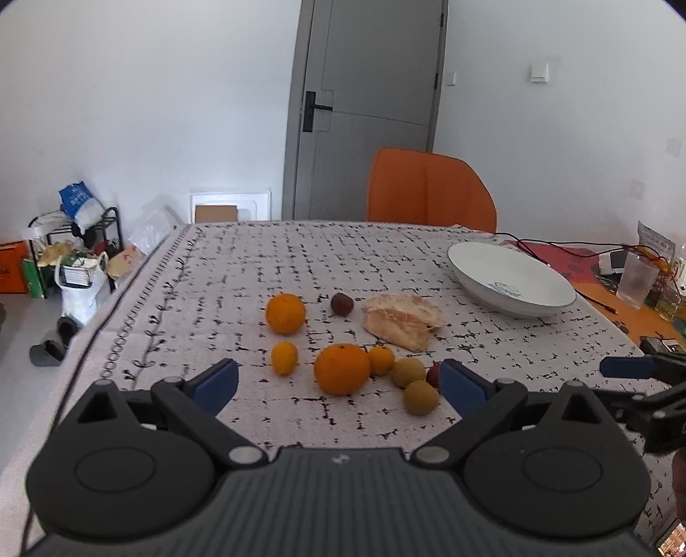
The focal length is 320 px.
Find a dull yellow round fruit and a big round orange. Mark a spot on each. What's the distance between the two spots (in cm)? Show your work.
Dull yellow round fruit: pixel (420, 397), depth ≈ 21.8 cm
Big round orange: pixel (341, 366), depth ≈ 22.8 cm
Offset in the image plane ≈ 6.1 cm
Depth offset = 22.8 - 21.8 = 1.0 cm
Straight-line distance = √(offset in the image plane² + depth offset²) = √(6.1² + 1.0²) = 6.2 cm
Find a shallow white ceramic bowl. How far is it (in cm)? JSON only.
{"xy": [510, 281], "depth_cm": 45.0}
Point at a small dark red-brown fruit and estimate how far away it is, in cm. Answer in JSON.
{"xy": [341, 304], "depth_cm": 33.1}
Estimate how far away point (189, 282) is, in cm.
36.1
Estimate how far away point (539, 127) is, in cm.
97.4
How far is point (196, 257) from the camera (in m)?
0.425
